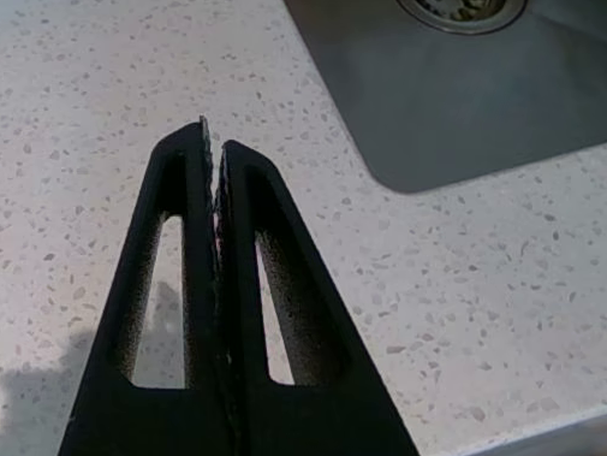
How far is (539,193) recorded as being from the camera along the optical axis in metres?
0.35

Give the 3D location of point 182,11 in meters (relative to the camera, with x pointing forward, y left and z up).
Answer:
(0.373, 0.058, 0.105)

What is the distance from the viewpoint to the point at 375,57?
67.8cm

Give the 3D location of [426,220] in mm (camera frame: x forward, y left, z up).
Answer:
(336, -47, 3)

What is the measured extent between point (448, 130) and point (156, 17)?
0.34 meters

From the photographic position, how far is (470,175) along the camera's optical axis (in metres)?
0.64

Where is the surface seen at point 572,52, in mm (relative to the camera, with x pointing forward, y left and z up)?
(708, -217, 147)

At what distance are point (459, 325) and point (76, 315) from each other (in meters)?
0.14

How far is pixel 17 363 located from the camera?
0.917 ft

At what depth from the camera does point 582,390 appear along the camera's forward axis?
313 millimetres

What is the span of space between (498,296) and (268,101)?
0.12 m

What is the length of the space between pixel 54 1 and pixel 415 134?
1.166ft

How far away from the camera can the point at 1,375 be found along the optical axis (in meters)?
0.28

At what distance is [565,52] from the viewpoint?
707mm

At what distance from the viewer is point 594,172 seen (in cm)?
36.0

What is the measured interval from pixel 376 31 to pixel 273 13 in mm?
325

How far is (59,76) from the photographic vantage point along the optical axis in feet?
1.12
